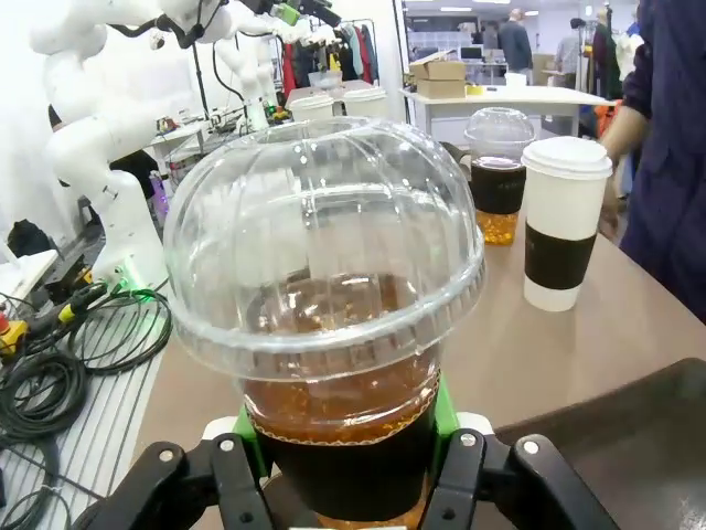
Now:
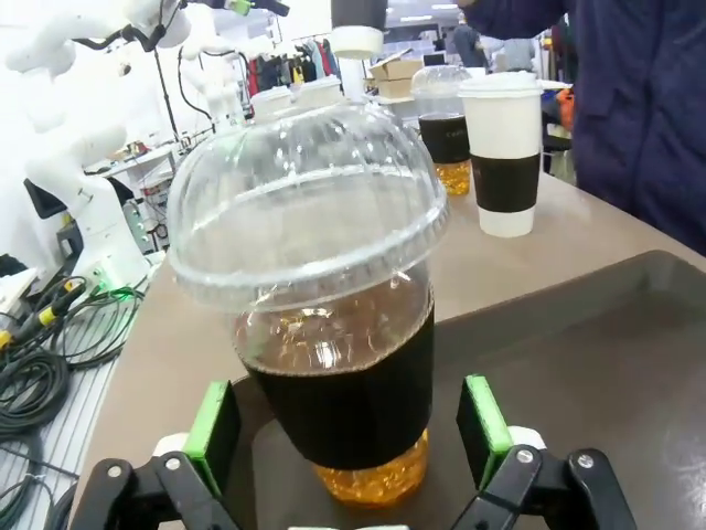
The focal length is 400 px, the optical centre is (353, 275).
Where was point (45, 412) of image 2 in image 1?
[62, 420]
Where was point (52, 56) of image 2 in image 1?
[81, 40]
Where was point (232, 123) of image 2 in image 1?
[264, 105]
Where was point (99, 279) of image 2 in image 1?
[121, 277]
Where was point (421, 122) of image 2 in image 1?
[474, 168]
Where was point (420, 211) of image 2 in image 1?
moved
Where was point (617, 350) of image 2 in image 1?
[636, 465]
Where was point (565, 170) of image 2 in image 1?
hidden
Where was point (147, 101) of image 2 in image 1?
[179, 76]
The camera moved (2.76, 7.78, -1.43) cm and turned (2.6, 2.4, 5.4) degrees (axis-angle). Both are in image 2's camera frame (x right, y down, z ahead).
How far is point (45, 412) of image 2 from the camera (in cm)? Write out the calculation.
Same point in image 1: (62, 420)
Lens distortion: too large to triangulate
Estimated depth: about 45.9 cm
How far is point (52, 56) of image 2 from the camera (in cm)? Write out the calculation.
Same point in image 1: (81, 40)
Lens distortion: too large to triangulate
Estimated depth: about 64.5 cm
